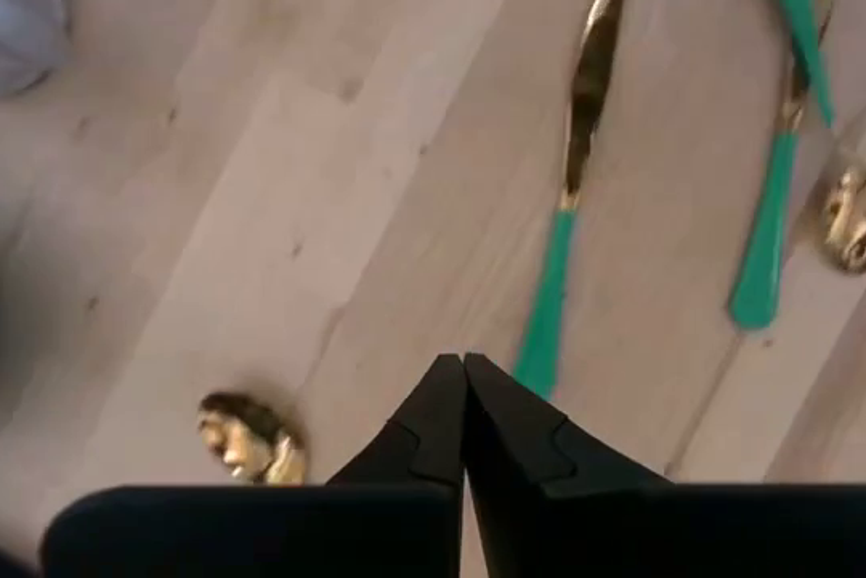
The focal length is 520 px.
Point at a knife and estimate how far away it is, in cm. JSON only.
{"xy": [568, 209], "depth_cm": 27.2}
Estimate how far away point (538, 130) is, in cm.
27.2
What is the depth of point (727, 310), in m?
0.268
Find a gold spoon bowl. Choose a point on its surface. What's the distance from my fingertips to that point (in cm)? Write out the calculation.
Where the fingertips would meet: pixel (459, 385), depth ≈ 11.0 cm
Gold spoon bowl: pixel (250, 439), depth ≈ 25.7 cm
Ahead = object depth - fingertip depth = 25.7 - 11.0 = 14.7 cm
Right of the fingertips ≈ -9.0 cm
Down from the fingertips ≈ 5.2 cm
Straight-line distance = sqrt(ahead^2 + right^2 + down^2) = sqrt(14.7^2 + (-9.0)^2 + 5.2^2) = 18.0 cm
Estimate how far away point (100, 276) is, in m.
0.285
